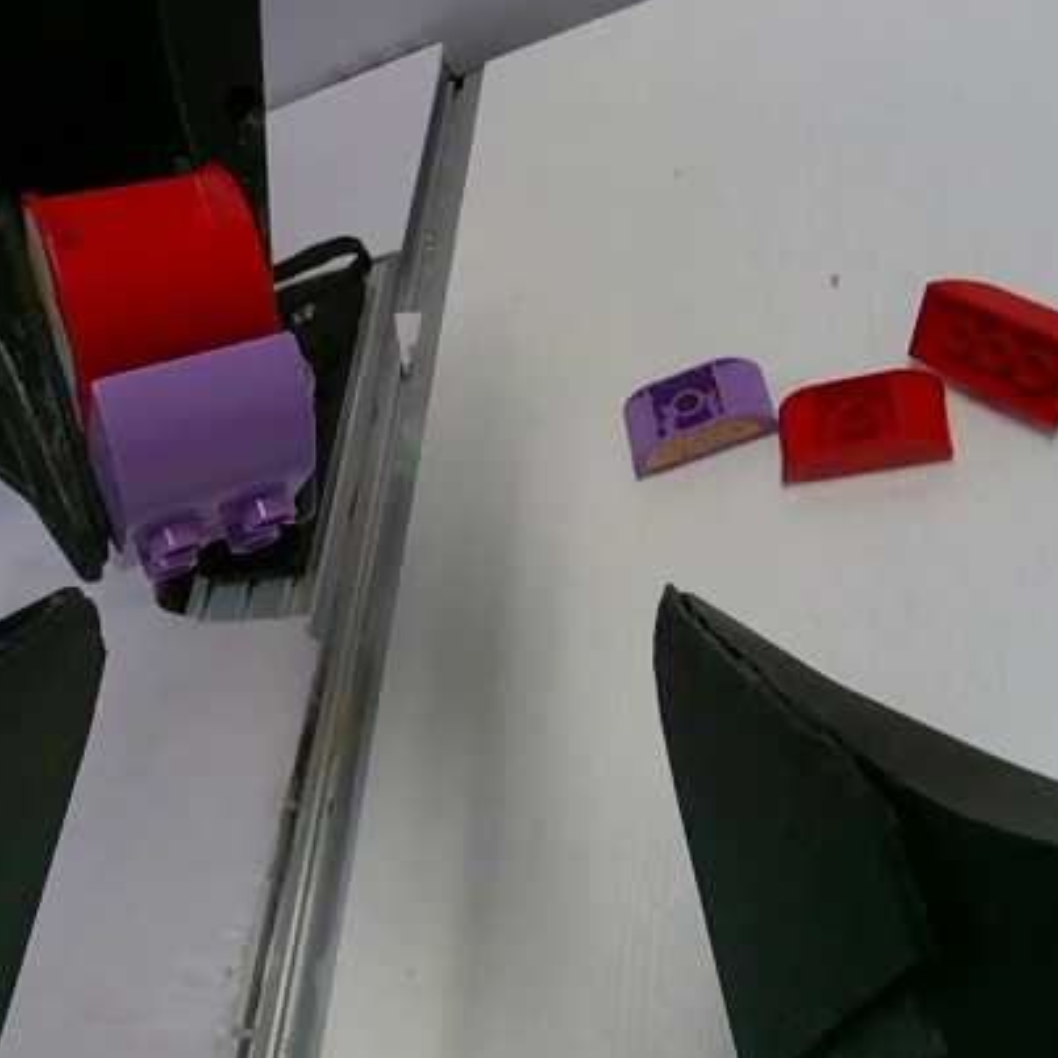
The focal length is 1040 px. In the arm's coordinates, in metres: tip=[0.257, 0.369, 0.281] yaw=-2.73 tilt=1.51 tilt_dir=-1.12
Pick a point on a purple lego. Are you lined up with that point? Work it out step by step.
Purple lego: pixel (201, 443)
Going straight down, the gripper lands at: (782, 952)
Gap right in the picture ≈ -0.021 m
Gap up in the picture ≈ 0.025 m
Picture right, in the arm's axes = (cos(yaw), sin(yaw)) = (cos(-2.73), sin(-2.73)) = (-0.916, -0.400)
Picture up, in the arm's axes = (-sin(yaw), cos(yaw)) = (0.400, -0.916)
Move = gap right * picture right + gap up * picture up = -0.021 * (-0.916, -0.400) + 0.025 * (0.400, -0.916) = (0.029, -0.015) m
New position = tip + move = (0.257, 0.369) + (0.029, -0.015) = (0.286, 0.354) m
Distance to move = sqrt(0.029^2 + (-0.015)^2) = 0.033 m
Lined up (within 0.02 m)? 0.033 >= 0.02, so no
